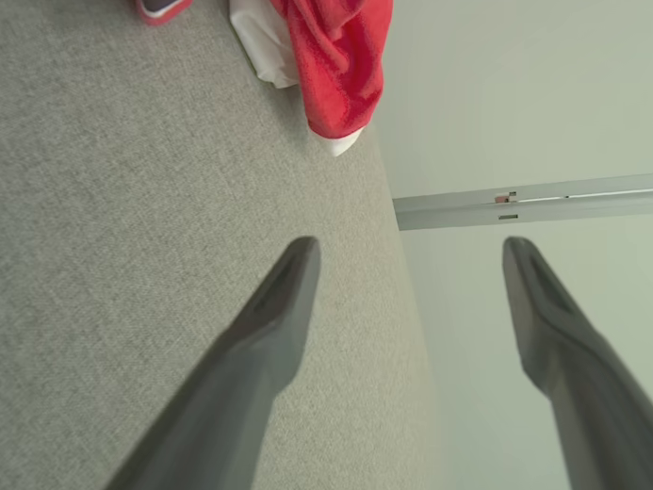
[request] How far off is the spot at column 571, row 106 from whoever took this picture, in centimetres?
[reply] 66.0 centimetres.
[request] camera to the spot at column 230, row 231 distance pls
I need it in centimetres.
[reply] 22.2 centimetres.
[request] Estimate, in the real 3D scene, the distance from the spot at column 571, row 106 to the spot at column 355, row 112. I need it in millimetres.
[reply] 563 millimetres.
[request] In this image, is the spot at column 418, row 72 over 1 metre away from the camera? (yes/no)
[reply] No.
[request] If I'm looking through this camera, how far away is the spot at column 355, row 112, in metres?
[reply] 0.256 metres.
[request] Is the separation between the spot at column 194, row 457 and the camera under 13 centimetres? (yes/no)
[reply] Yes.
